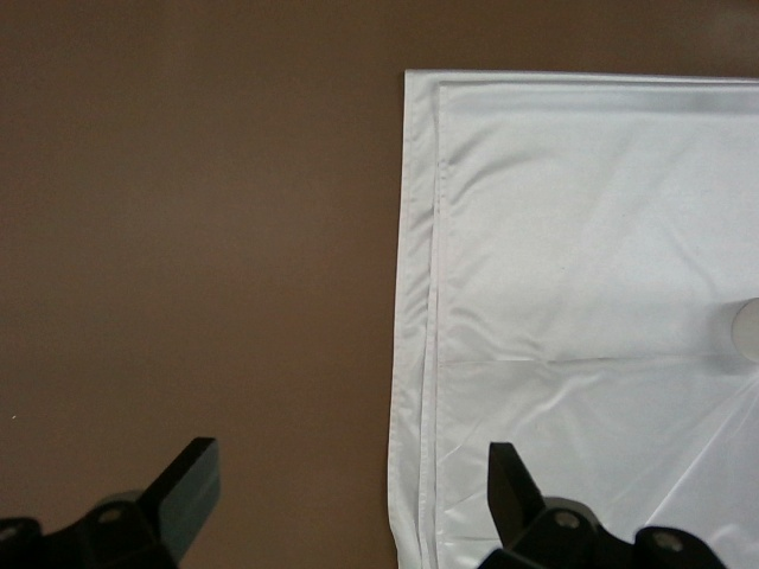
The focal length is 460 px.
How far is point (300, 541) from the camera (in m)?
0.63
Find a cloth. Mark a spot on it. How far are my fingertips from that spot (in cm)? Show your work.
Where the fingertips would meet: at (354, 463), depth ≈ 16.4 cm
Cloth: at (578, 255), depth ≈ 59.0 cm
Forward = object depth − fingertip depth = 59.0 − 16.4 = 42.6 cm
Right of the fingertips ≈ 26.1 cm
Down from the fingertips ≈ -10.6 cm
Straight-line distance = √(forward² + right² + down²) = √(42.6² + 26.1² + (-10.6)²) = 51.1 cm
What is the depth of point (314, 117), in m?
0.58
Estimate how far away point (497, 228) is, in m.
0.59
